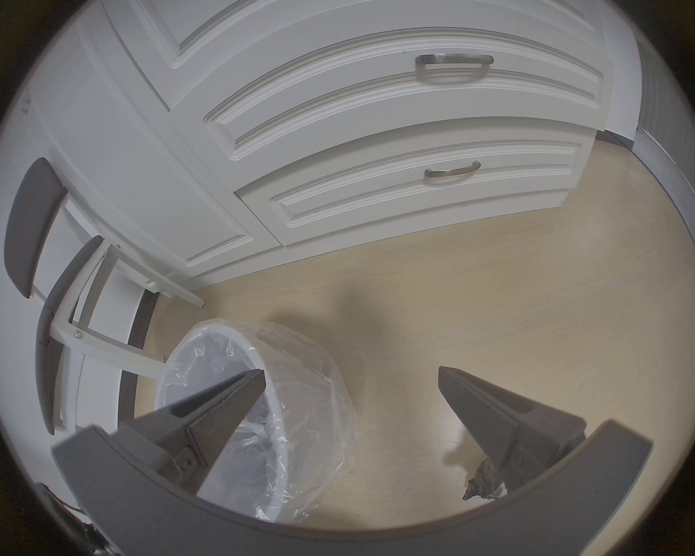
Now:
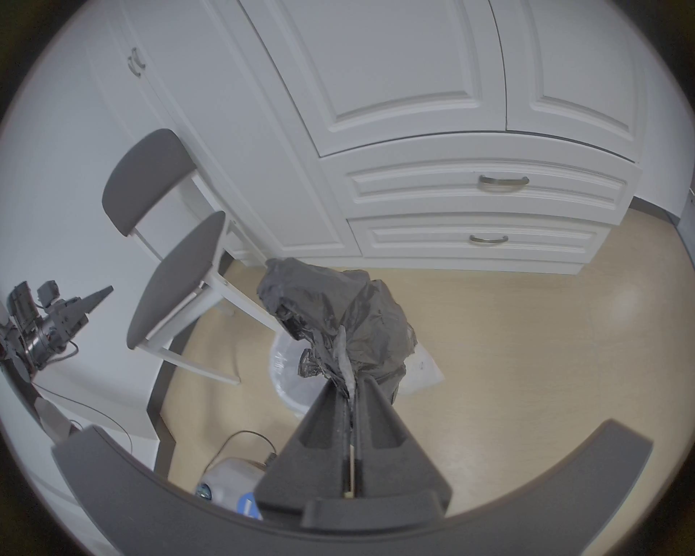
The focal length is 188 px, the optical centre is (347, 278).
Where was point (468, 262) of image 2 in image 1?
[430, 216]
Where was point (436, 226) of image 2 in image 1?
[369, 166]
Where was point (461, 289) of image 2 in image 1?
[430, 256]
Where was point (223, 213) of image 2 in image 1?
[99, 239]
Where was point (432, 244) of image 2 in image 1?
[371, 199]
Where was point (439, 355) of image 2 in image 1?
[425, 361]
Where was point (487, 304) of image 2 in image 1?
[471, 267]
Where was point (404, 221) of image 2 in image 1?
[318, 171]
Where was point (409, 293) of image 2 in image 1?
[359, 280]
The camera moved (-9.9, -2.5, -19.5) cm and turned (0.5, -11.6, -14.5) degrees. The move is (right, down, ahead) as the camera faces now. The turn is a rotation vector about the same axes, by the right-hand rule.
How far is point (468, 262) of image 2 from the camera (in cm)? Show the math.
Same point in image 1: (430, 216)
Lens distortion: too large to triangulate
Estimated depth ≈ 54.2 cm
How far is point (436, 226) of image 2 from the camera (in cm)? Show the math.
Same point in image 1: (369, 166)
Lens distortion: too large to triangulate
Estimated depth ≈ 47.2 cm
